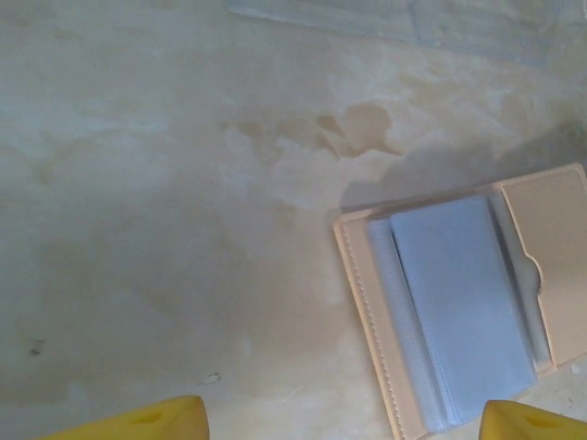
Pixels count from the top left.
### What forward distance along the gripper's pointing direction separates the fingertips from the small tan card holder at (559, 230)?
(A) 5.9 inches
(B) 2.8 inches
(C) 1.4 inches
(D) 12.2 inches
(A)

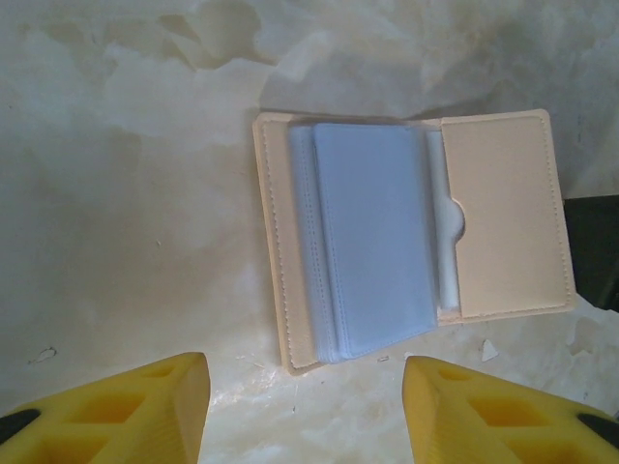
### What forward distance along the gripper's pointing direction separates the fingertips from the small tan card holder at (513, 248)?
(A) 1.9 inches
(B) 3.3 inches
(B)

